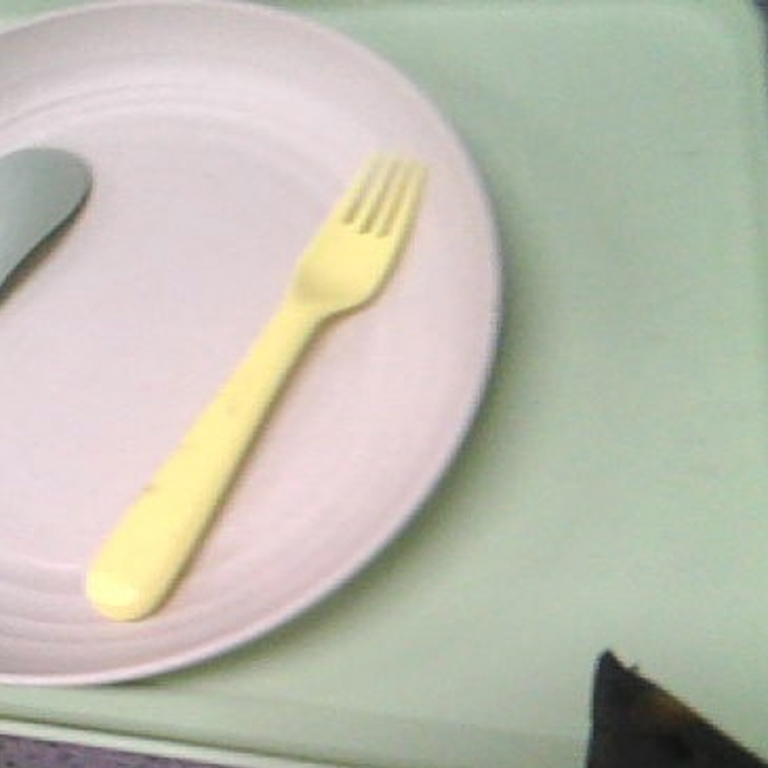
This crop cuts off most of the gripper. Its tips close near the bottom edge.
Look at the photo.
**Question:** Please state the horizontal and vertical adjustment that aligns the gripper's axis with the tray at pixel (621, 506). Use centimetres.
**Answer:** The in-plane displacement from the gripper axis to the tray at pixel (621, 506) amounts to 9.0 centimetres right and 3.1 centimetres down.

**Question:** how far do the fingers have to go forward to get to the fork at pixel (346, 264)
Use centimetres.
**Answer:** The fingertips would draw even with the fork at pixel (346, 264) after a forward move of 22.1 centimetres.

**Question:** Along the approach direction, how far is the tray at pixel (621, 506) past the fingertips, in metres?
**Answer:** Moving straight along its axis, the tool tip reaches the level of the tray at pixel (621, 506) after 0.155 metres.

